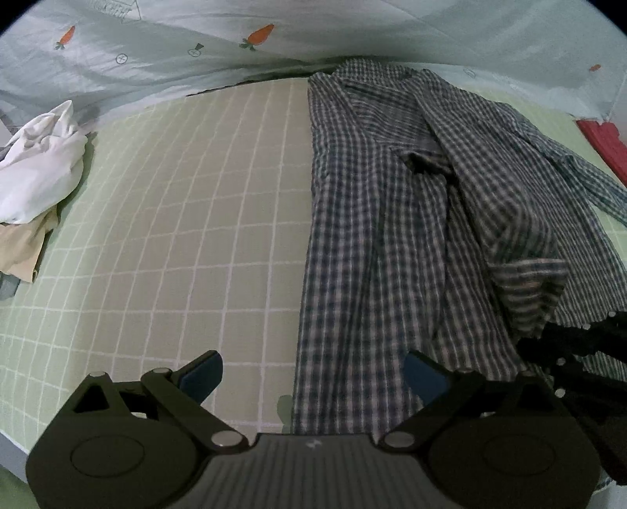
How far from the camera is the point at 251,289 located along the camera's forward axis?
0.24 meters

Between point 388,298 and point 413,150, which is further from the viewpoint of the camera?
point 413,150

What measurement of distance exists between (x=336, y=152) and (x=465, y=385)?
0.27 metres

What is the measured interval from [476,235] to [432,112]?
0.19 m

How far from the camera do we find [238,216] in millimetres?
281

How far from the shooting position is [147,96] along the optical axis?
46.2 centimetres

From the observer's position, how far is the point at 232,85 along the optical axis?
472 mm

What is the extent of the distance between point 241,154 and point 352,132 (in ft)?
0.46

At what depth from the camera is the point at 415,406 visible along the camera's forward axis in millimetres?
176

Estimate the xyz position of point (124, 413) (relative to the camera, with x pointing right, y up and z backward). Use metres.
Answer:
(-0.055, -0.036, -0.061)

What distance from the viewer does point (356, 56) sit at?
42.6 centimetres

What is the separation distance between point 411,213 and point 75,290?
0.38 m

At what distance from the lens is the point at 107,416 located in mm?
56

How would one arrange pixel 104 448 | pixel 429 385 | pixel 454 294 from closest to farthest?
pixel 104 448 → pixel 429 385 → pixel 454 294

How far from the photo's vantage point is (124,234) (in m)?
0.28

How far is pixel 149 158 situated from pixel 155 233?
0.587 feet

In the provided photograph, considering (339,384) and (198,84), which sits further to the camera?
(198,84)

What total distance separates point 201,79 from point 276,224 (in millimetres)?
453

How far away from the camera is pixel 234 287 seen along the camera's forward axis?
0.787 feet

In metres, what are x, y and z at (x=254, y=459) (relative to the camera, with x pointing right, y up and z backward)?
(-0.014, -0.036, -0.052)

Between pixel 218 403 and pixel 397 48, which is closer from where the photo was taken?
pixel 218 403

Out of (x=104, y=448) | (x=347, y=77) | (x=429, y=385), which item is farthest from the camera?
(x=347, y=77)

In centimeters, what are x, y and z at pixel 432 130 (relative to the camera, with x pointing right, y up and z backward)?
(13.4, 19.1, -31.1)
